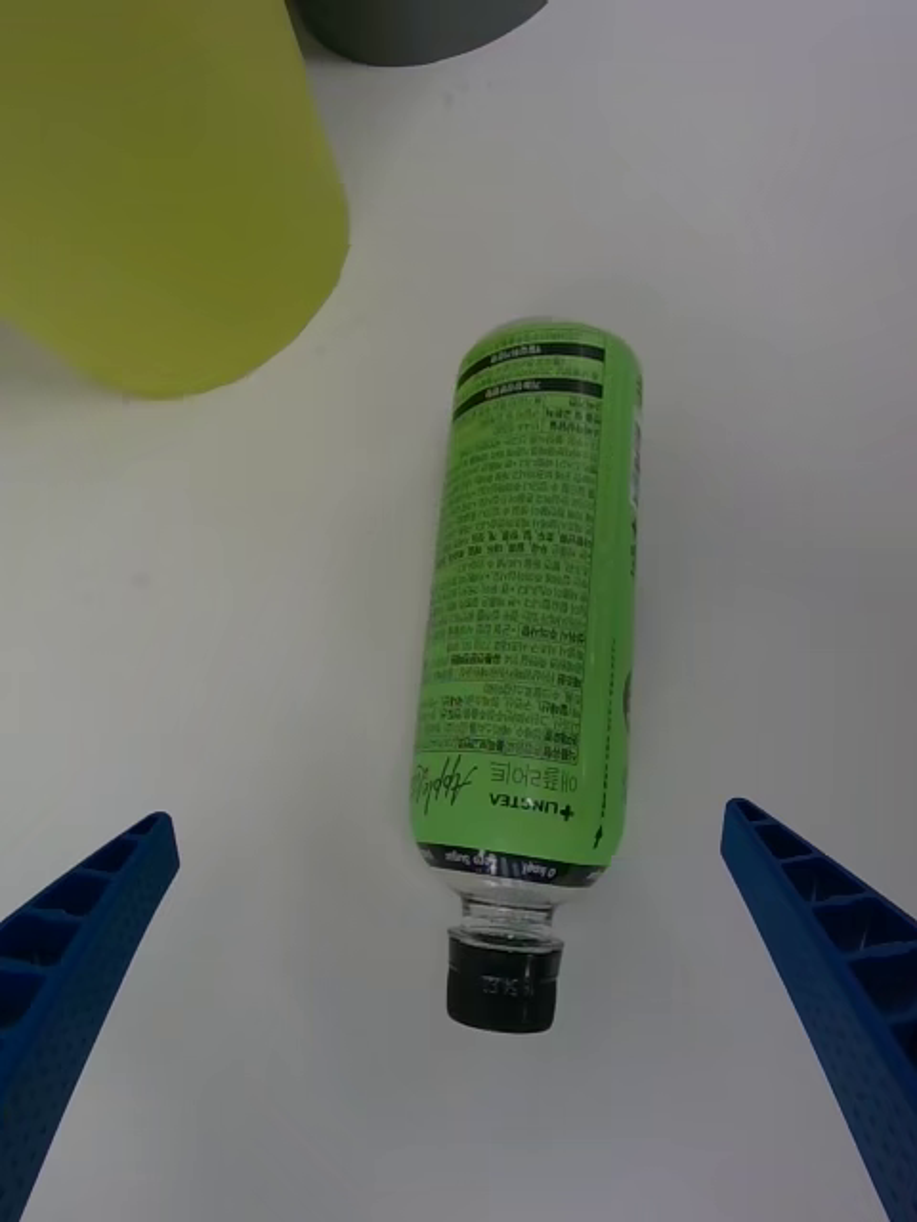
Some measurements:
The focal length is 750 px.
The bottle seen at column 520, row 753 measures 2.3 inches across.
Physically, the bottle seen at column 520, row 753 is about 7.9 inches in length.
